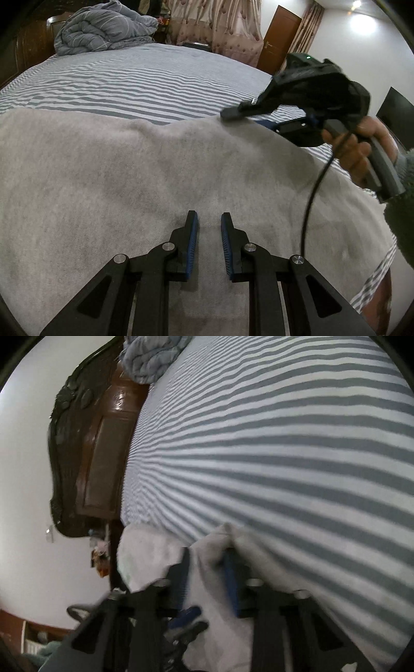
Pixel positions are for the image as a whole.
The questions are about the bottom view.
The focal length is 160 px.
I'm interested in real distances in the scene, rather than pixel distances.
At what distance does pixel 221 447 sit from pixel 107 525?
117.5 centimetres

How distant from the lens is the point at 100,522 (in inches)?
40.26

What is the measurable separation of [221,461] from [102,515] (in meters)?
1.178

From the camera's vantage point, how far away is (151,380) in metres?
0.701

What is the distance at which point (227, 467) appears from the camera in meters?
0.128

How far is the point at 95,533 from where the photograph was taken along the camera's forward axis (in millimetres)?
1019

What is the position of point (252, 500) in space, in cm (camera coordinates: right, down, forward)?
(3.2, -0.8, 10.5)

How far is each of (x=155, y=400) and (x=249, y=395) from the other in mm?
604

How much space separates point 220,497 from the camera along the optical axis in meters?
0.134

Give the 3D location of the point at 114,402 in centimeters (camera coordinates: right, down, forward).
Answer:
(-67.1, -80.8, 82.1)

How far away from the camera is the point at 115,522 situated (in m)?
1.026

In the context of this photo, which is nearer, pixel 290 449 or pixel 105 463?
pixel 290 449

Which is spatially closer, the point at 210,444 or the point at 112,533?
the point at 210,444

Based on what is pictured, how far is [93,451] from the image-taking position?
2.879 ft

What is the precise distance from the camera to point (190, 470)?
7.17 inches

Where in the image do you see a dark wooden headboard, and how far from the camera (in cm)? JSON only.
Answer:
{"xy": [88, 445], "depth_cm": 85.3}

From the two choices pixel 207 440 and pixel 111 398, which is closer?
pixel 207 440

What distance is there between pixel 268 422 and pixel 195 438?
0.353 ft

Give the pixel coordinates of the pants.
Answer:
[212,584]
